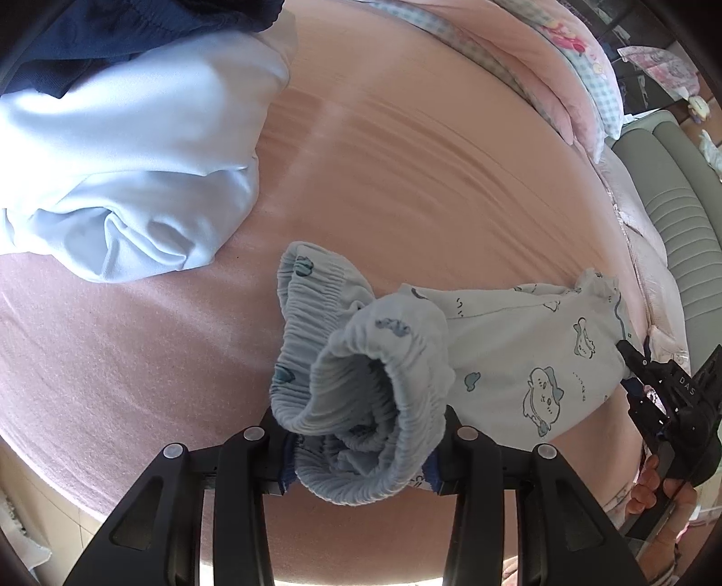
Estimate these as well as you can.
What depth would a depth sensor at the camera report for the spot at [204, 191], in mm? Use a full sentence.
The camera is separated from the spot at [204, 191] by 86 millimeters.
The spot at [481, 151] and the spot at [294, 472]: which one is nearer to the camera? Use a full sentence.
From the camera's viewpoint, the closer of the spot at [481, 151] and the spot at [294, 472] is the spot at [294, 472].
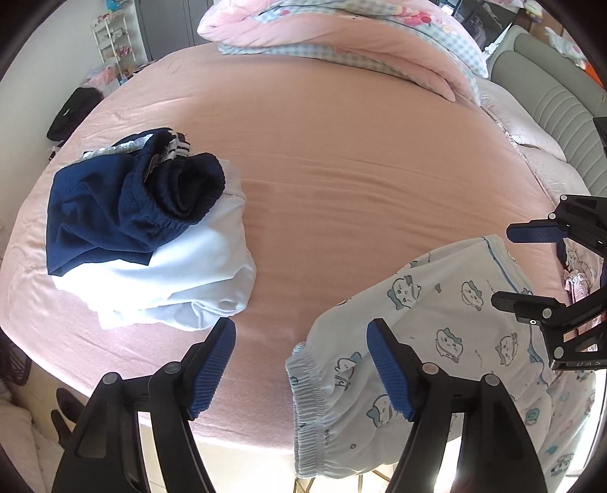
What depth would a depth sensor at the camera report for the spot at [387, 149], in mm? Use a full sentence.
The camera is separated from the spot at [387, 149] by 263 millimeters.
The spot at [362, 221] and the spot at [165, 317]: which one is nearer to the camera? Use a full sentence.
From the camera's viewpoint, the closer of the spot at [362, 221] and the spot at [165, 317] is the spot at [165, 317].
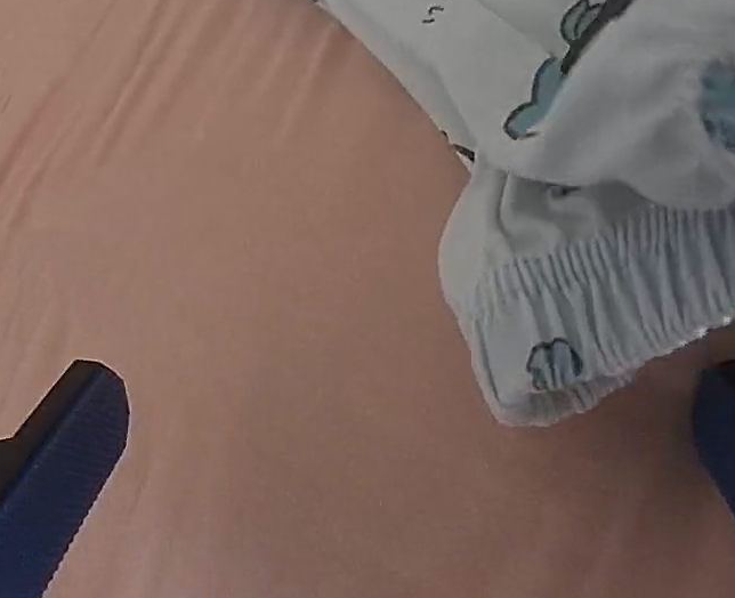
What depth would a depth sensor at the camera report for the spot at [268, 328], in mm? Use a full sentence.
The camera is separated from the spot at [268, 328] by 146 millimeters.
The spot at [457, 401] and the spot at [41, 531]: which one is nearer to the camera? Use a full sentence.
From the camera's viewpoint, the closer of the spot at [457, 401] and the spot at [41, 531] is the spot at [41, 531].
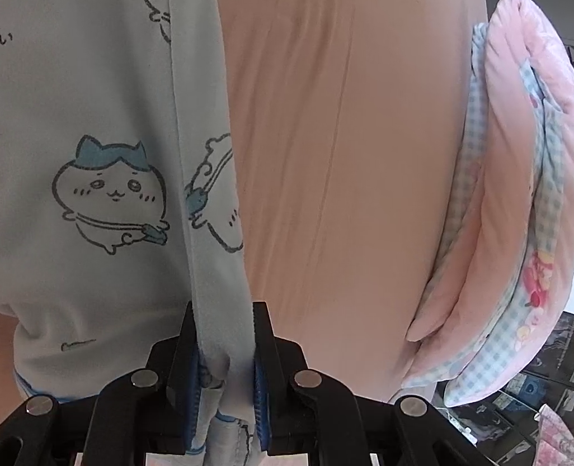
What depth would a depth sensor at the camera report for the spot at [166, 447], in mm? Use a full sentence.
The camera is separated from the spot at [166, 447] by 65 millimeters.
